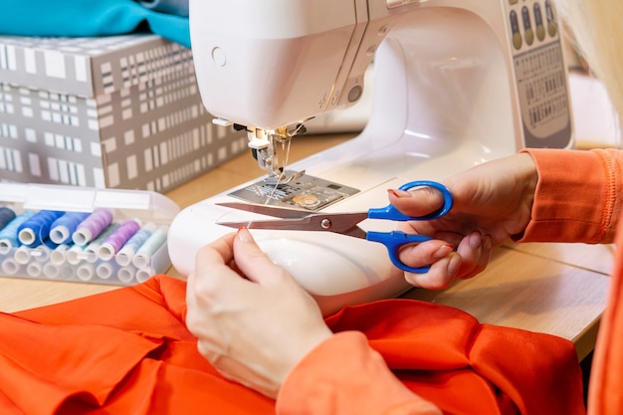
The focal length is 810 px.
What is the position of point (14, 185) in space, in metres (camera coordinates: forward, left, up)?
(1.17, 0.43, 0.03)

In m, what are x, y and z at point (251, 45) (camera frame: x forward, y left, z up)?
(0.84, 0.06, 0.17)

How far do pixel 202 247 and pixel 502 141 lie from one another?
512 millimetres

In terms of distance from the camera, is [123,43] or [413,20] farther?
[123,43]

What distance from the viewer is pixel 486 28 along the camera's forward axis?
3.57 ft

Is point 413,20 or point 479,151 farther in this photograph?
point 479,151

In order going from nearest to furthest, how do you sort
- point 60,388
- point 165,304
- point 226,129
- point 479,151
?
point 60,388 < point 165,304 < point 479,151 < point 226,129

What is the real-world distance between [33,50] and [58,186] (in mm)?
224

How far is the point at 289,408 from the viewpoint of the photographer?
66 cm

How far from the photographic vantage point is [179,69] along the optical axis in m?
1.35

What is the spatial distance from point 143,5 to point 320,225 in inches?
25.9

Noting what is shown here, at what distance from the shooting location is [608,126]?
150 cm

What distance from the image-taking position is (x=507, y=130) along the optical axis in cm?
116

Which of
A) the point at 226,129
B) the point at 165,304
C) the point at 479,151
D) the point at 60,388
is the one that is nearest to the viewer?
the point at 60,388

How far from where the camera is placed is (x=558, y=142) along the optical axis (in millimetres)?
1254

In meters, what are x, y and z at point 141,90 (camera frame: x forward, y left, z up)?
(1.28, 0.27, 0.18)

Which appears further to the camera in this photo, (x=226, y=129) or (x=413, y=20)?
(x=226, y=129)

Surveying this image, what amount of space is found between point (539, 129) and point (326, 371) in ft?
2.26

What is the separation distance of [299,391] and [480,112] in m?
0.64

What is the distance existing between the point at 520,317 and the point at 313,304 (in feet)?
1.09

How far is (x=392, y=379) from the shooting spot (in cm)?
65

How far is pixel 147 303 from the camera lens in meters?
0.92

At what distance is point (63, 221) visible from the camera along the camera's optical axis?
1085mm
